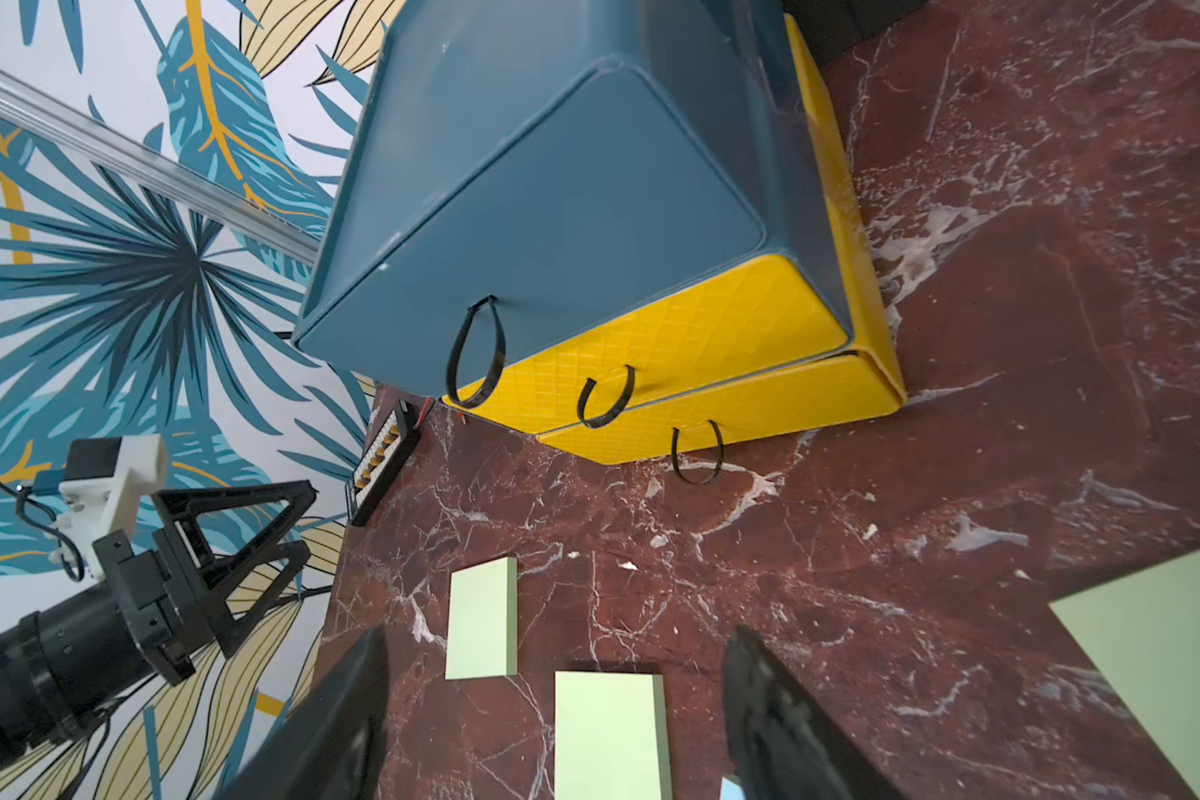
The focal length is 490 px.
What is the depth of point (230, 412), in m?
0.666
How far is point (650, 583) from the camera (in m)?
0.308
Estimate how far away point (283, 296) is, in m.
0.754
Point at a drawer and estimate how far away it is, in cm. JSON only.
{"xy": [833, 390], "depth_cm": 22.0}
